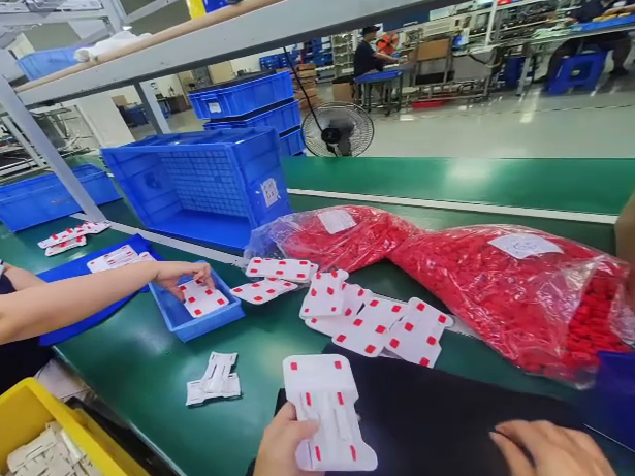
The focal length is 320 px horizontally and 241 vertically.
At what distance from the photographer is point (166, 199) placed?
97.1 cm

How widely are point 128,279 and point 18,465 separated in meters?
0.495

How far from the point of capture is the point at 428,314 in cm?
54.7

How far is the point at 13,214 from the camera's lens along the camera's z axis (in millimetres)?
1021

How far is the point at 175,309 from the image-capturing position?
1.920ft

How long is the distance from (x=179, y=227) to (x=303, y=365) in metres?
0.772

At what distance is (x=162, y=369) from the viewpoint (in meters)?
0.492

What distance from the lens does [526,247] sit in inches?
22.00

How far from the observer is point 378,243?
702mm

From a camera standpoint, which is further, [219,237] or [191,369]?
[219,237]

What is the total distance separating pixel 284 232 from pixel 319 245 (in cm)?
10.0

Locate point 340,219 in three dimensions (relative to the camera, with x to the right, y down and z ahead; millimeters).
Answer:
(42, -53, 711)

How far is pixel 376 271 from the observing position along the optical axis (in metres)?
0.724

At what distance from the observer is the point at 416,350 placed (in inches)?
19.57

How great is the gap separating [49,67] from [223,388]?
3.165ft

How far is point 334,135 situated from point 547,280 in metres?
1.254

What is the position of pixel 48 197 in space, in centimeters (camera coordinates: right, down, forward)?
(-101.9, -20.6, 103.1)

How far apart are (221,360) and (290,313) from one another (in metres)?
0.158

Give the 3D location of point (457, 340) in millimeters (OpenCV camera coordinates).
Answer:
(196, 197, 535)
